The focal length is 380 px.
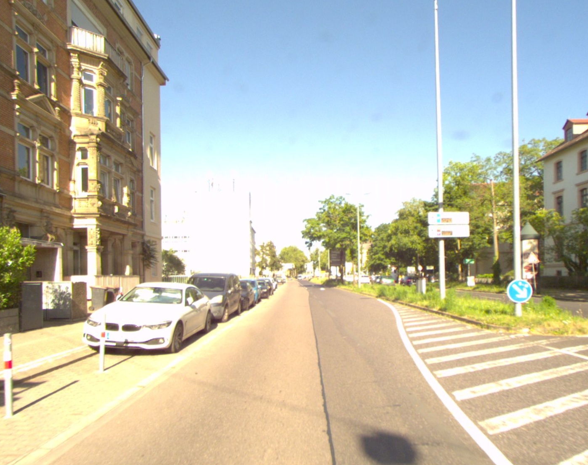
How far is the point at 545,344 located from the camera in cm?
788

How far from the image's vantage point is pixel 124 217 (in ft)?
66.8

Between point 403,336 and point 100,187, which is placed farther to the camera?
point 100,187

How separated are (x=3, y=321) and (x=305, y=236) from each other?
1575 inches

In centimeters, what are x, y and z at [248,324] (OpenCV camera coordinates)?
(-162, 333, 1347)

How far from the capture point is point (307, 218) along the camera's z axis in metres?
50.4

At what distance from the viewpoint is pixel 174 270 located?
136 ft

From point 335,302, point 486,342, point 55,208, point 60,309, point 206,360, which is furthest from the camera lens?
point 335,302

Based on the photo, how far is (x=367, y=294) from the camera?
2675cm

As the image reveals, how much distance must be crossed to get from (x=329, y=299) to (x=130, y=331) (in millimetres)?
18714

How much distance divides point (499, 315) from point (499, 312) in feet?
1.21

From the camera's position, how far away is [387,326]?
455 inches

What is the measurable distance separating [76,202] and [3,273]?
9.36m

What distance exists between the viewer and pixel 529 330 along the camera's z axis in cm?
885

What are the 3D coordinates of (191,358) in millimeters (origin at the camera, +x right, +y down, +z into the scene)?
(-2174, 2696, 7910)

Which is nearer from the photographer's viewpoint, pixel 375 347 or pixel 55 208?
pixel 375 347

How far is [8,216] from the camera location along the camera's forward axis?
45.2 ft

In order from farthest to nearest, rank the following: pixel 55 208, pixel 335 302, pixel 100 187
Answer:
pixel 335 302 → pixel 100 187 → pixel 55 208

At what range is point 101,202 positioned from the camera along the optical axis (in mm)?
18165

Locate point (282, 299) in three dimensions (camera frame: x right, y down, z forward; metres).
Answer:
(-0.79, 4.73, 25.91)

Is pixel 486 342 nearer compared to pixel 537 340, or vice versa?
pixel 537 340

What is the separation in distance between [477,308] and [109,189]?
1727 centimetres

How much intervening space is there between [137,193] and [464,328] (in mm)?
20786
